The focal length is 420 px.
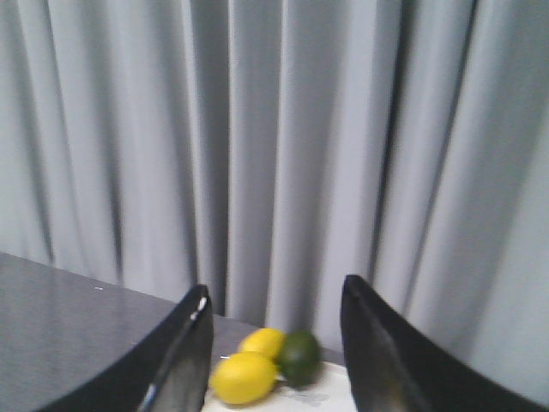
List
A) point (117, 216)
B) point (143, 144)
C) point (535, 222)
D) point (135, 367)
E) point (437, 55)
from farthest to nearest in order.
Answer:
point (117, 216)
point (143, 144)
point (535, 222)
point (437, 55)
point (135, 367)

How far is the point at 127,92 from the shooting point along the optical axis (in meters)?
0.76

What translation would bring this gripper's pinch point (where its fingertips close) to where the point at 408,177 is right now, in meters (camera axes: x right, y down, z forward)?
(0.188, -0.058, 0.475)

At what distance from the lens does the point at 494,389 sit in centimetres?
6.4

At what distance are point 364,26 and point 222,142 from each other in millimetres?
305

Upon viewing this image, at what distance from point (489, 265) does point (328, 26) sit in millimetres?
421

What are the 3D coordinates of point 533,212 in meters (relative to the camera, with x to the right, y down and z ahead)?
(0.360, 0.022, 0.586)

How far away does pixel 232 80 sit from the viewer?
64.6 cm

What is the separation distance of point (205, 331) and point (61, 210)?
0.92m

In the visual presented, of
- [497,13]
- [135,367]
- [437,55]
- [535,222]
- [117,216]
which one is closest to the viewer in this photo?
[135,367]

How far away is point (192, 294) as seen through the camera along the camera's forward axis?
0.11 metres

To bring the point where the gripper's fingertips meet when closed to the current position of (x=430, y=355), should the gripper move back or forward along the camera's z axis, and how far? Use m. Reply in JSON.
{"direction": "back", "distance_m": 0.041}

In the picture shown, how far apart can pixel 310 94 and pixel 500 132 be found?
0.26m

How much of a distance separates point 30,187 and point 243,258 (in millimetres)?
534

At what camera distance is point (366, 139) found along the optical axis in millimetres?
593

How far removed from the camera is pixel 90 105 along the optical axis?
2.587 ft

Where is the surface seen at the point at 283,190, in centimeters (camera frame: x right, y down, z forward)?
(1.9, -1.0, 67.8)

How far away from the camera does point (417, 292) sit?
0.63m

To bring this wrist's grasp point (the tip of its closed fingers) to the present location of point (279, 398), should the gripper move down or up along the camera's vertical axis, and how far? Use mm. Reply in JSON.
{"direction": "down", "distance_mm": 248}

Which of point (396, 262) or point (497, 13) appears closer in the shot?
point (497, 13)

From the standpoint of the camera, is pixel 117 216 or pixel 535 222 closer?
pixel 535 222

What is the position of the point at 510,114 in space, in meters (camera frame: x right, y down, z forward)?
(0.308, -0.105, 0.549)

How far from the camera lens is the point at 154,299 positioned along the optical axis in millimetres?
866

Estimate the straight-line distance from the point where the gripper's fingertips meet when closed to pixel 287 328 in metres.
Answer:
0.67

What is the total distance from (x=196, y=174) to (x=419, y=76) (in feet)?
1.30

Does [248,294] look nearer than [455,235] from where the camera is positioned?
No

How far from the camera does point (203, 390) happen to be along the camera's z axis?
100mm
